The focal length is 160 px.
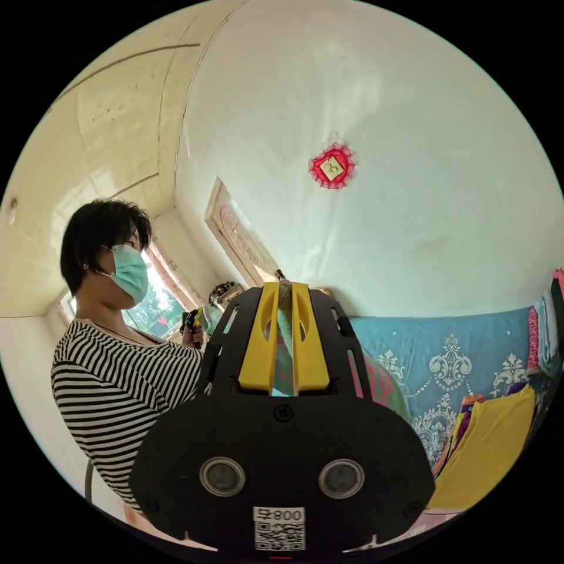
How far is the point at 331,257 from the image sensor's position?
117.4 centimetres

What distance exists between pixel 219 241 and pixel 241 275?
665mm

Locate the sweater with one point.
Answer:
(285, 346)

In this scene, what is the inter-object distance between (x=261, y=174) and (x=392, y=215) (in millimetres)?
979

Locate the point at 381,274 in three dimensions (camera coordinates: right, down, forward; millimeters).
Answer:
(626, -79, 953)

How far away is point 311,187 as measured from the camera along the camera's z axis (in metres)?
0.920

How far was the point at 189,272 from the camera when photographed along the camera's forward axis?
131.27 inches

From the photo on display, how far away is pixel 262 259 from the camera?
2.044 m

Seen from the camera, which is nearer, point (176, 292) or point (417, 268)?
point (417, 268)

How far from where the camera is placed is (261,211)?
1.379 metres

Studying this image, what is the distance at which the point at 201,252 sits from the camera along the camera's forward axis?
3434 mm

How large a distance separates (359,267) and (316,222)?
424 mm

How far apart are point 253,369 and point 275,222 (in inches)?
55.75

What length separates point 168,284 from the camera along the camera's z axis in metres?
3.205

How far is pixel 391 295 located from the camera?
38.63 inches

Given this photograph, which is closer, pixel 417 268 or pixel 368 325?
pixel 417 268

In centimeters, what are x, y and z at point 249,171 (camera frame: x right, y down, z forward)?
(-28.6, -94.8, 115.0)

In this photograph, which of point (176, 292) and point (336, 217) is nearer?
point (336, 217)
